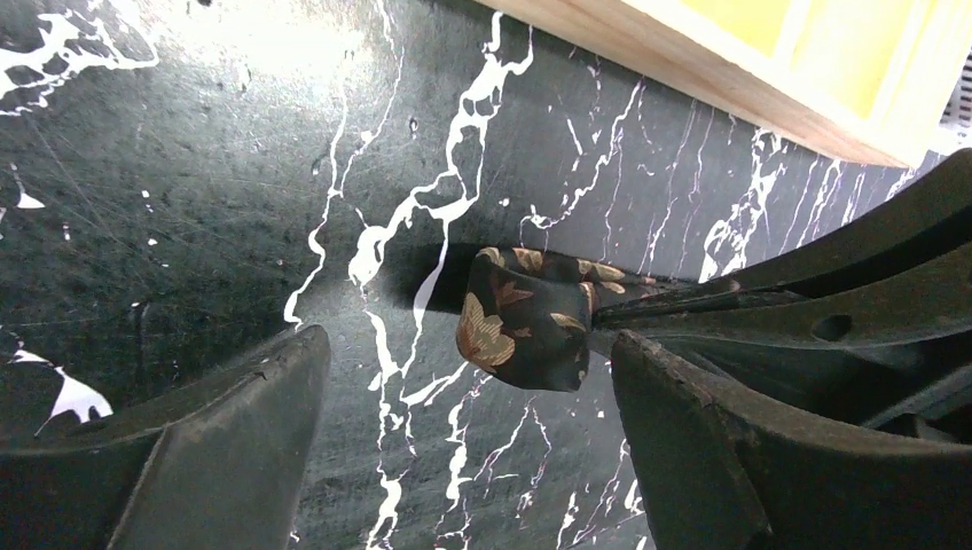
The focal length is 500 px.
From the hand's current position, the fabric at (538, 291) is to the right.
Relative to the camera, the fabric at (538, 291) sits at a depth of 16.0 cm.
